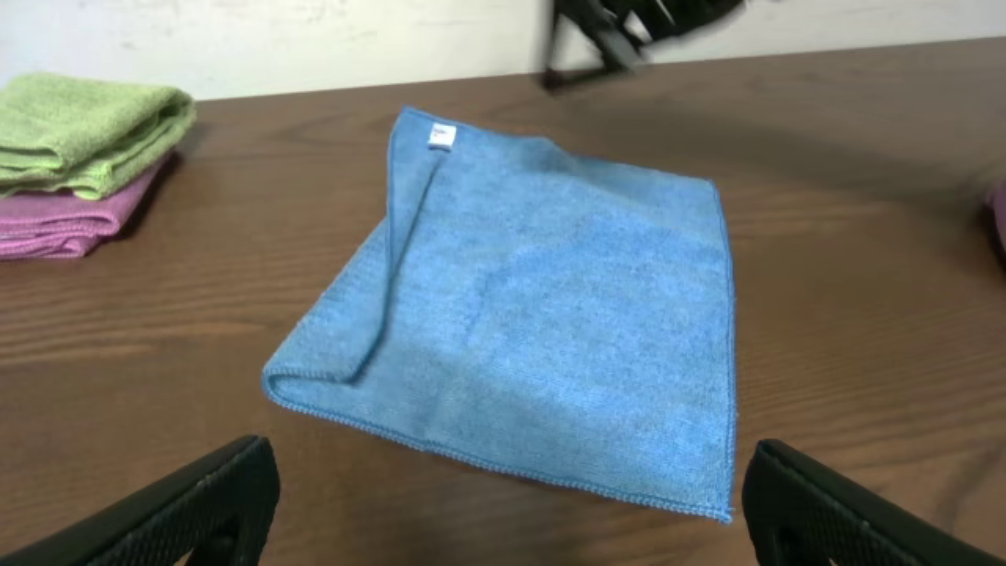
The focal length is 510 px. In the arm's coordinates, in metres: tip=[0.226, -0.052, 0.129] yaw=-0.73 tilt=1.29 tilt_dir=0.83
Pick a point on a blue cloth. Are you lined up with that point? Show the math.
Blue cloth: pixel (511, 340)
Going straight down, the gripper lands: below the picture
Gap right in the picture ≈ 0.008 m
Gap up in the picture ≈ 0.155 m
Picture right, in the arm's axes = (cos(yaw), sin(yaw)) = (cos(-0.73), sin(-0.73)) = (0.745, -0.667)
Picture up, in the arm's axes = (-sin(yaw), cos(yaw)) = (0.667, 0.745)
Move = gap right · picture right + gap up · picture up = 0.008 · (0.745, -0.667) + 0.155 · (0.667, 0.745) = (0.109, 0.110) m
Target = tip + move = (0.226, -0.052) + (0.109, 0.110) = (0.335, 0.058) m
Length of the move = √(0.109² + 0.110²) = 0.155 m
Lined up (within 0.02 m)? 0.155 ≥ 0.02, so no
